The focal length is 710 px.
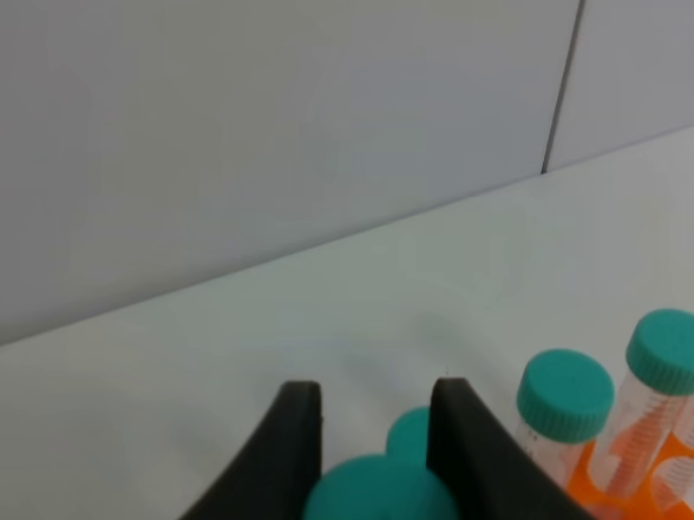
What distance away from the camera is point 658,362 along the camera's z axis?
18.3 cm

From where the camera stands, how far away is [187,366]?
1.104 ft

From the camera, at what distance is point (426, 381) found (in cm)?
33.4

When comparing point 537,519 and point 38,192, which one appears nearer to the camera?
point 537,519

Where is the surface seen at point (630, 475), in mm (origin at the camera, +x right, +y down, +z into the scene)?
(87, 66, 220)

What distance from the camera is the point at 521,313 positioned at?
1.224ft

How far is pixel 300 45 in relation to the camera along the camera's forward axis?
12.94 inches

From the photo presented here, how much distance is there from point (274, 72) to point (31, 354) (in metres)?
0.173

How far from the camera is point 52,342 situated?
0.345 metres

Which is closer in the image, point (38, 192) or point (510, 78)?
point (38, 192)

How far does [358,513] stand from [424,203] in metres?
0.362

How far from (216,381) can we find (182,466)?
4.6 cm

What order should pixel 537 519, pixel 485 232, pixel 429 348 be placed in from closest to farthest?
pixel 537 519, pixel 429 348, pixel 485 232

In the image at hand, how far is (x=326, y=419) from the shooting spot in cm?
10.4

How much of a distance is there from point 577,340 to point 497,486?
290 millimetres

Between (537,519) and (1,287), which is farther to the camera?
(1,287)

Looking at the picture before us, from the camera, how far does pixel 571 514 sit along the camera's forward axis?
0.078 m

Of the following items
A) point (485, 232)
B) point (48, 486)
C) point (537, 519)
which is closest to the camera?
point (537, 519)

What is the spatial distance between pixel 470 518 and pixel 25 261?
0.296 metres

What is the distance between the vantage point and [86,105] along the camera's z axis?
0.297m

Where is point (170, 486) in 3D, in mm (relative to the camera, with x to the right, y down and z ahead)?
(-70, 89, 286)

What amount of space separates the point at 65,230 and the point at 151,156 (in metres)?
0.052

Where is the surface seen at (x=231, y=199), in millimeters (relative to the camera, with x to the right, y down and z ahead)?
(-58, -31, 364)
